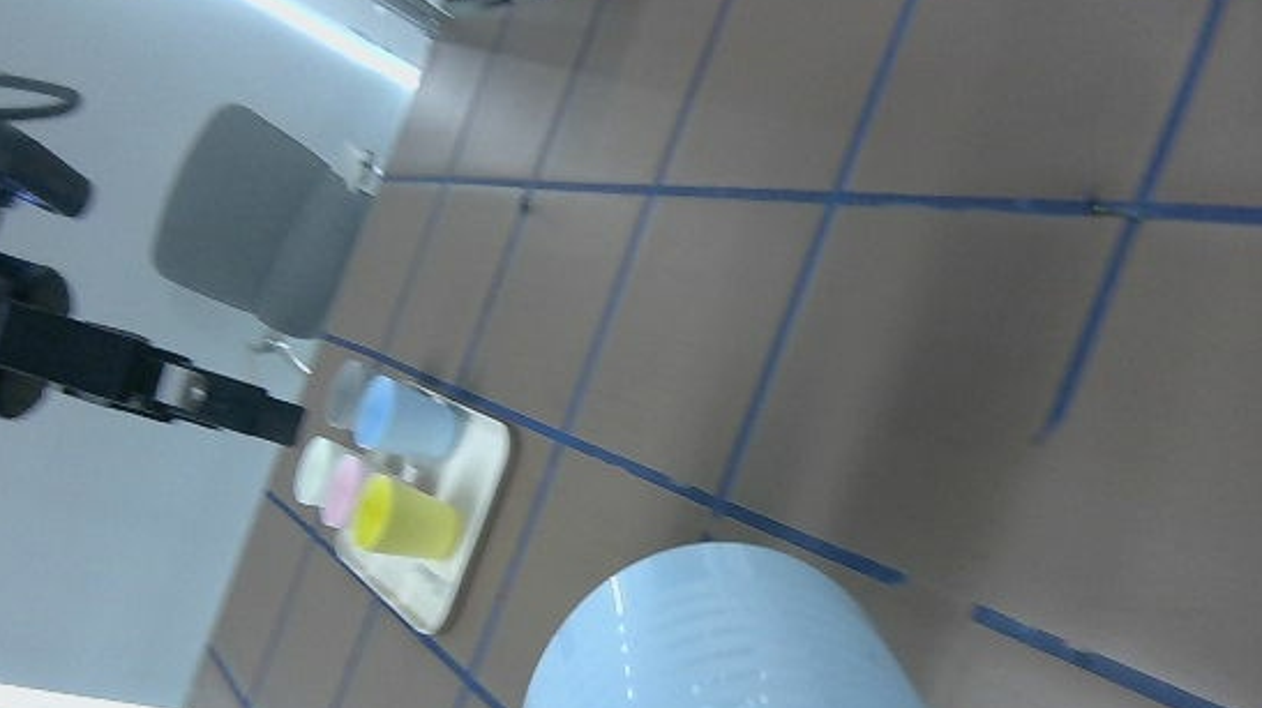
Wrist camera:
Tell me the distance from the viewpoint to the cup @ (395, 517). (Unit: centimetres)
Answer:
About 101.7cm
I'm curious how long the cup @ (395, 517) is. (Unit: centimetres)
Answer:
About 9.8cm
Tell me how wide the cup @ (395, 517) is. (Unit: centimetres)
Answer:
About 6.5cm
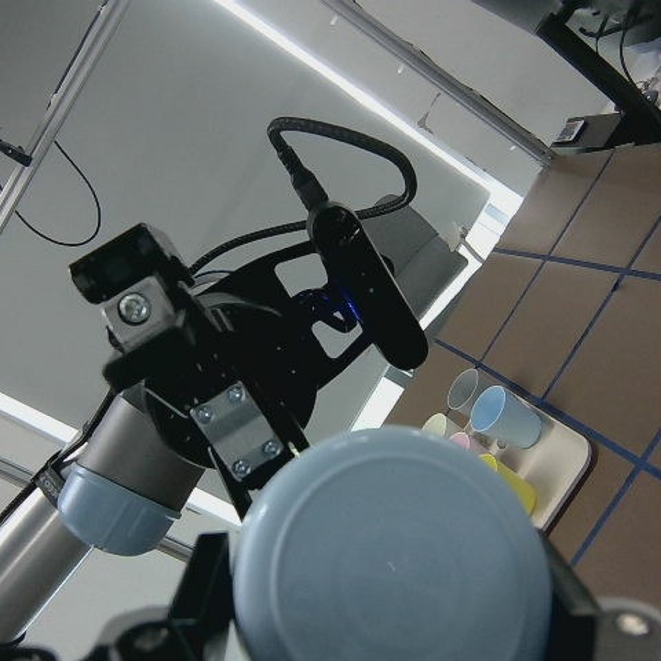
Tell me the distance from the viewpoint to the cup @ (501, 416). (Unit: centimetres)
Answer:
About 93.3cm
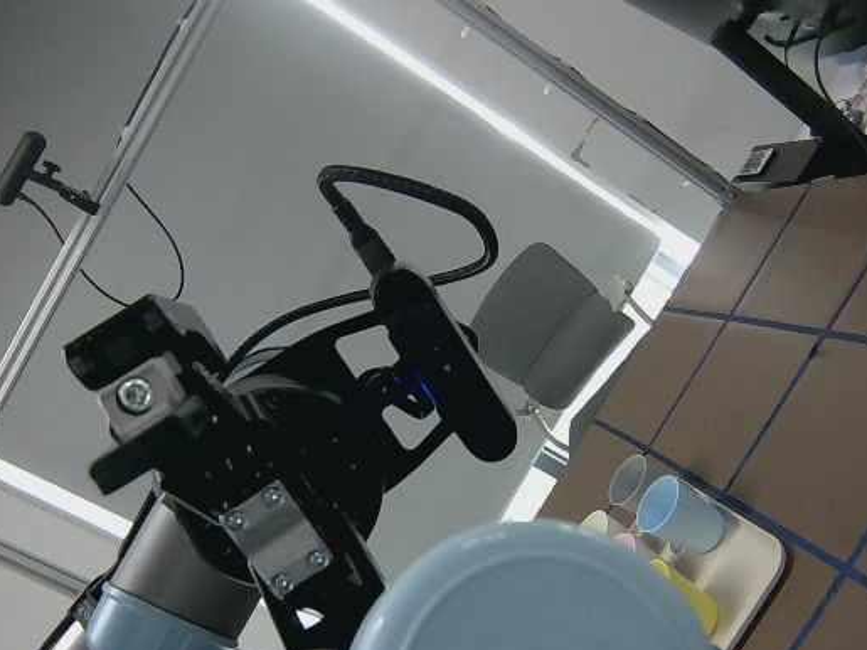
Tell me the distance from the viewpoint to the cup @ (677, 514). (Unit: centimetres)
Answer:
About 93.1cm
